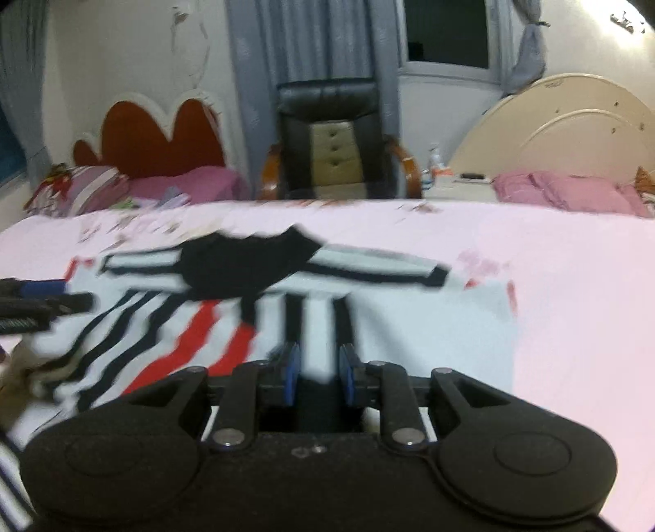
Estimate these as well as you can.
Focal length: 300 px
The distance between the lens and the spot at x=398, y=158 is 105.0 cm.
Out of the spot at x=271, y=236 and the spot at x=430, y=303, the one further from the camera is the spot at x=271, y=236.
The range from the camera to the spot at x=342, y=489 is 4.4 cm.
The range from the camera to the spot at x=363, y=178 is 125.7 cm.
